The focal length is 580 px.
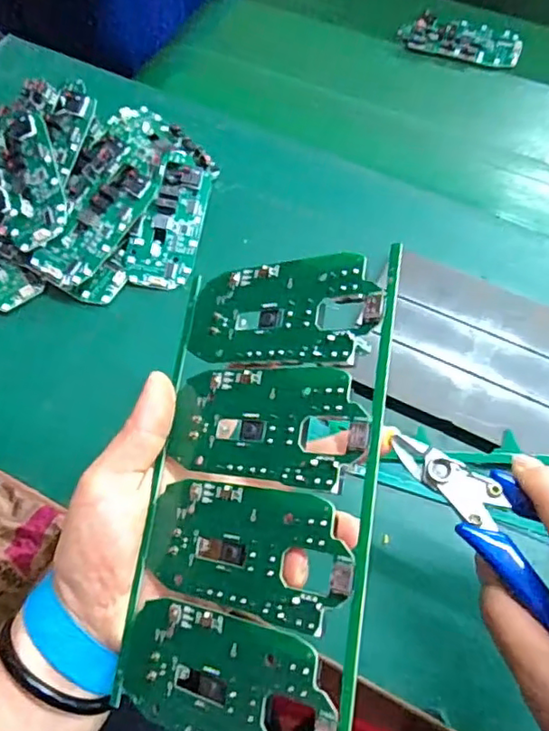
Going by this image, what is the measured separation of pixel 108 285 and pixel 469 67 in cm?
33.8

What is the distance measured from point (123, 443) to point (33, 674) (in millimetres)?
103

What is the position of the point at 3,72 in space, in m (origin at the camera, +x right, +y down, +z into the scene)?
(-0.215, -0.232, 0.462)

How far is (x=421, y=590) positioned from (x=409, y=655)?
32mm

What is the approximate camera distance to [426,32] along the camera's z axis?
0.471 meters

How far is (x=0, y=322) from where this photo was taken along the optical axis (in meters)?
0.372

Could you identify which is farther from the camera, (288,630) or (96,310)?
(96,310)

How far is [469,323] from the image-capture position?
0.356m

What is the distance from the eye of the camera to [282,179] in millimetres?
426

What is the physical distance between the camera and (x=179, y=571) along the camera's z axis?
0.782 ft

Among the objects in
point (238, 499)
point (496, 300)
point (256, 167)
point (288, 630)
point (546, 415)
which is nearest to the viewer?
point (288, 630)

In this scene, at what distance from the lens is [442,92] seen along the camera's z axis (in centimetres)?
47.1

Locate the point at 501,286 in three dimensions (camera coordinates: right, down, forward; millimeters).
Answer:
(145, -50, 373)

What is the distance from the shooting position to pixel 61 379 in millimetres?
363

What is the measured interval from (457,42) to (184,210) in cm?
27.2

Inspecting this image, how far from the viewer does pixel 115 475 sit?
24.6cm

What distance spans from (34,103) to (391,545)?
0.358 metres

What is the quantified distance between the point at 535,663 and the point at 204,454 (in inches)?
5.81

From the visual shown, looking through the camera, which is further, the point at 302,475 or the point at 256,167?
the point at 256,167

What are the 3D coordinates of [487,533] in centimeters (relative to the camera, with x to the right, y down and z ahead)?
(8.7, 6.8, 23.7)

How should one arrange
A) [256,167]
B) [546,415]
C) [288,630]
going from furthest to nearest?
[256,167] > [546,415] > [288,630]

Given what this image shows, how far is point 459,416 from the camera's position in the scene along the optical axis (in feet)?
1.093

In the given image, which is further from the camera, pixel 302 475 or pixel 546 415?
pixel 546 415
